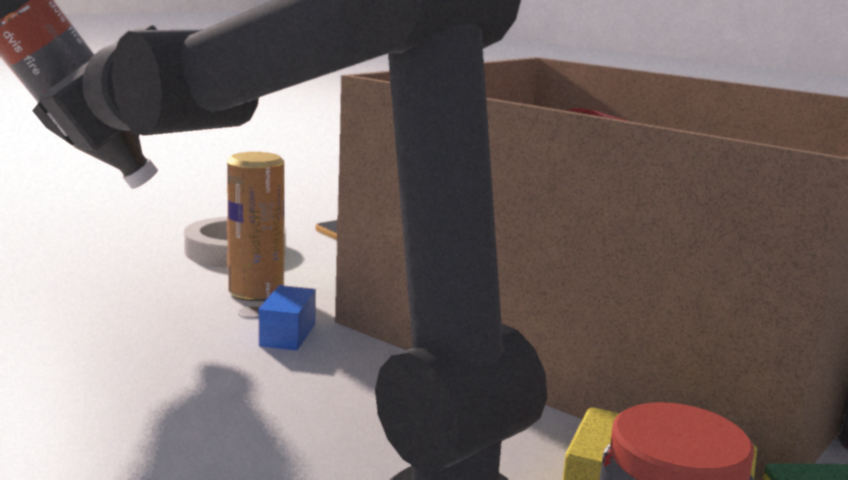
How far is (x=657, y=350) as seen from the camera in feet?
2.01

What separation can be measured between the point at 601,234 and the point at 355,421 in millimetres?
217

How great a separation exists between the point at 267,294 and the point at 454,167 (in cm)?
44.8

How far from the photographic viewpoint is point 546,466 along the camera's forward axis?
599 millimetres

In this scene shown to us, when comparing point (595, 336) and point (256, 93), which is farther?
point (595, 336)

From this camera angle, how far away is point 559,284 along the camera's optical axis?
65.2cm

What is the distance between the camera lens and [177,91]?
20.68 inches

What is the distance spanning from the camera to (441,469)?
0.45 meters

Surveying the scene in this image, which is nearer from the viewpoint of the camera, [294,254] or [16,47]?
[16,47]

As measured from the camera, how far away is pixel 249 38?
49.2 cm

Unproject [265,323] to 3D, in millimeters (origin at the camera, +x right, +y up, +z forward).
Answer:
(-131, -69, 747)

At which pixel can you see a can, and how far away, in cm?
[255, 224], 82.3 cm

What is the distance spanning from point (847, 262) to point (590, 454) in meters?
0.20

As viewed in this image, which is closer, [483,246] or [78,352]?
[483,246]

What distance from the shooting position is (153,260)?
37.16 inches

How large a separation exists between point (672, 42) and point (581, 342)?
3000 millimetres

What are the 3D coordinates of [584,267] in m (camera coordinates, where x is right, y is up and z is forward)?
(0.113, -0.019, 0.636)

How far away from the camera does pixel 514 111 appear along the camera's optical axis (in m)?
0.65
